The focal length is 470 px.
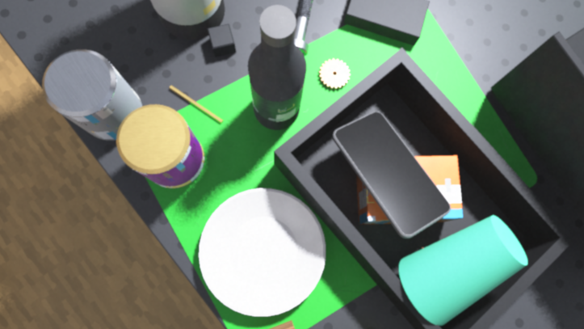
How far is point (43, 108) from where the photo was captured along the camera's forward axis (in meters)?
1.241

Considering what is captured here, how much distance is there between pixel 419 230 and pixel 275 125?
21.8cm

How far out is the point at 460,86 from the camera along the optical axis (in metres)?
0.632

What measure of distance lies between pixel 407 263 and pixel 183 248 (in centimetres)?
26.8

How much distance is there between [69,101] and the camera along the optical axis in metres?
0.496

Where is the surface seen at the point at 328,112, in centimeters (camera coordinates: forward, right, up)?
(54.0, 4.2, 6.0)

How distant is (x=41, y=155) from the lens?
3.994ft

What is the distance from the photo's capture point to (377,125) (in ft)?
1.817

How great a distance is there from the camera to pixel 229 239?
1.893 ft

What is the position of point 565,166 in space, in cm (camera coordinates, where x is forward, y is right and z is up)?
(56.2, 33.8, -0.3)

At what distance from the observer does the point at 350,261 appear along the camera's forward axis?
0.582 m

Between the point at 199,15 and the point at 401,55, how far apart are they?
24.9 centimetres

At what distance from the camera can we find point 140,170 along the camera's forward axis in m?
0.486

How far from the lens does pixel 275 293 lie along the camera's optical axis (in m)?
0.563

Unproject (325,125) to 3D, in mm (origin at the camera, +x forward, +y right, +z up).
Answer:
(551, 40, 46)
